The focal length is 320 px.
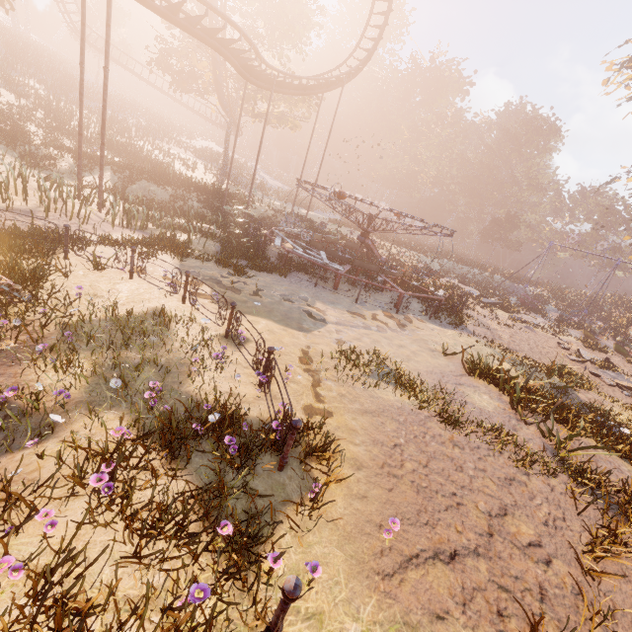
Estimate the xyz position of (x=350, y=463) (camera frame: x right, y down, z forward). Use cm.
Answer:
(58, 250, 534)

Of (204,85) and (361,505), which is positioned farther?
(204,85)

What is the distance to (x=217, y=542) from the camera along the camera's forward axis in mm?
3605

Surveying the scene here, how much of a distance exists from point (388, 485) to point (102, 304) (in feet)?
25.4

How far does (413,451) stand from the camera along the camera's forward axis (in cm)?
618

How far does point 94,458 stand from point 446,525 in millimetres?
5075

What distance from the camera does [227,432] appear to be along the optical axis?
476 cm

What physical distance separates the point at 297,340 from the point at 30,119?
95.7 feet

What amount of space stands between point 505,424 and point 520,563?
407 cm

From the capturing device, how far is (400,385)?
8359 millimetres

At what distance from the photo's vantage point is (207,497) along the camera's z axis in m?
4.11

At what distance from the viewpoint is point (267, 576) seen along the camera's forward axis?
3.24m

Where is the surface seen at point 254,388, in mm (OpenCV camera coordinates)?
(-1251, 1471, 6406)

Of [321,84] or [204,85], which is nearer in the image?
[321,84]

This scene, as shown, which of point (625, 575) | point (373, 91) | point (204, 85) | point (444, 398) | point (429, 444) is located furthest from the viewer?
point (373, 91)

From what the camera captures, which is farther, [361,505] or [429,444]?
[429,444]

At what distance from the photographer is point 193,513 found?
3.88 meters

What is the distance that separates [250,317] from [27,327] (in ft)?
16.3

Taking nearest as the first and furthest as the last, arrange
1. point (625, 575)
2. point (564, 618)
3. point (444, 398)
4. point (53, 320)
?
point (564, 618)
point (625, 575)
point (53, 320)
point (444, 398)

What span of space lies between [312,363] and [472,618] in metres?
5.32

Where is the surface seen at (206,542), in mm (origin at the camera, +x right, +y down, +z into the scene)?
(-1134, 2355, 3283)

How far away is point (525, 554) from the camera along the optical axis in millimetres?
4727

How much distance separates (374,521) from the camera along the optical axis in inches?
176
